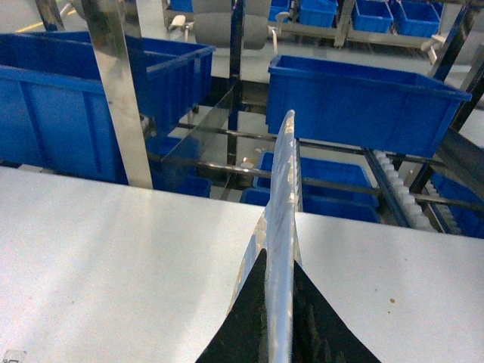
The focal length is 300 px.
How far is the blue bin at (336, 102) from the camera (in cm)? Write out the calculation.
Real size ≈ 44.8 cm
Opposite edges: (269, 92), (451, 119)
Size in the image = sqrt((451 - 269)^2 + (119 - 92)^2) = 184 px
Distance from the camera = focal length * real size / size in the image = 300 * 44.8 / 184 = 73.0 cm
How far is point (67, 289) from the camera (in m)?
0.319
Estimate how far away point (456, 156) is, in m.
0.797
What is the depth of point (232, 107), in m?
1.077
